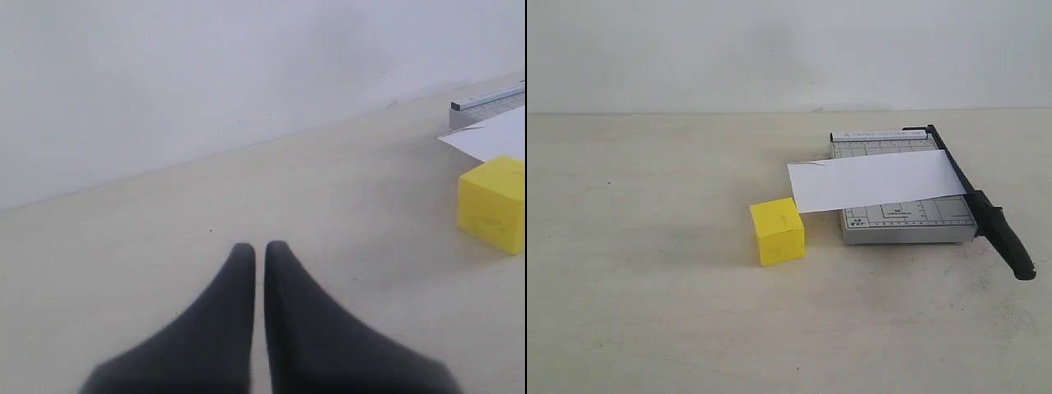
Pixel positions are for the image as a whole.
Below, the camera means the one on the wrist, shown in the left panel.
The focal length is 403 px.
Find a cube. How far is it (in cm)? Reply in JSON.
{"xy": [493, 204], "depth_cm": 36.6}
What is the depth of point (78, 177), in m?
0.655
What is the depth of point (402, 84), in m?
0.719
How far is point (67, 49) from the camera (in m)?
0.568
